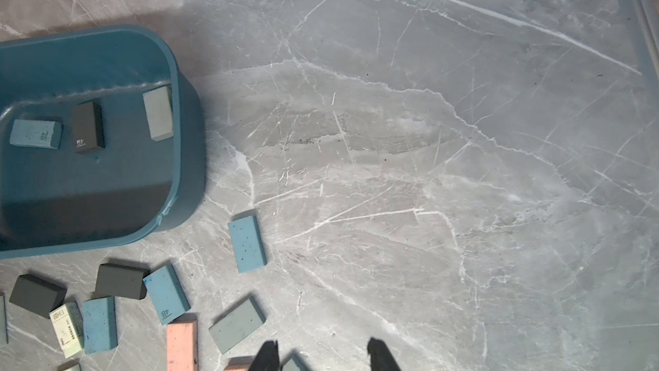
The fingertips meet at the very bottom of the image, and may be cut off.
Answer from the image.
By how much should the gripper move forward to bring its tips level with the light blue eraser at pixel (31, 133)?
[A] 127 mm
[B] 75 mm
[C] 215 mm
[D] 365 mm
C
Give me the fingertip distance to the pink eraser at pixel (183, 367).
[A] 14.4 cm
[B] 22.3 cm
B
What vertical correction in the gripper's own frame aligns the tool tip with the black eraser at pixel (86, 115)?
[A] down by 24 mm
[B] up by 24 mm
B
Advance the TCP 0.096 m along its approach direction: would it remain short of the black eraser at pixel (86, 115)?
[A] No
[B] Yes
B
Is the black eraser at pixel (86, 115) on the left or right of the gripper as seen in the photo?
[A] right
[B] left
B
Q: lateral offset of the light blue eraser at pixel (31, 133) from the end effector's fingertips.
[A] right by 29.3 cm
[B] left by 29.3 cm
B
